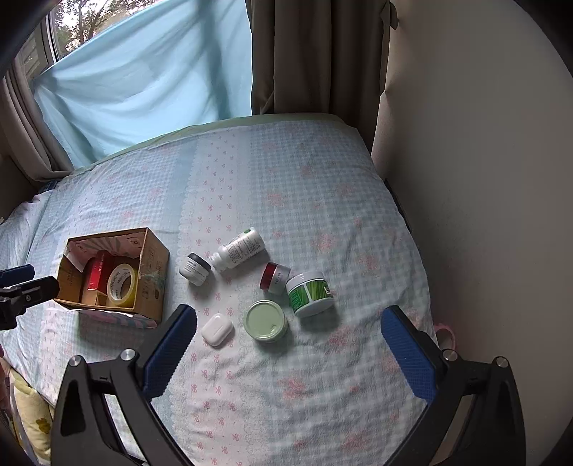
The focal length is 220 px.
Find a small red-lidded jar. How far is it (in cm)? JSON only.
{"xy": [274, 278], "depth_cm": 36.5}
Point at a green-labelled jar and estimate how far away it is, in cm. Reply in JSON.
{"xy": [311, 294], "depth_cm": 32.8}
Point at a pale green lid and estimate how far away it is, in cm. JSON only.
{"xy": [266, 320], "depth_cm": 33.9}
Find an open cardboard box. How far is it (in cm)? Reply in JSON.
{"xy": [152, 276], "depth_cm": 36.5}
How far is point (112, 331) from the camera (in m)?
0.35
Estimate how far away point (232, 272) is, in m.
0.42
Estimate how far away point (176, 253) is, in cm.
44.9
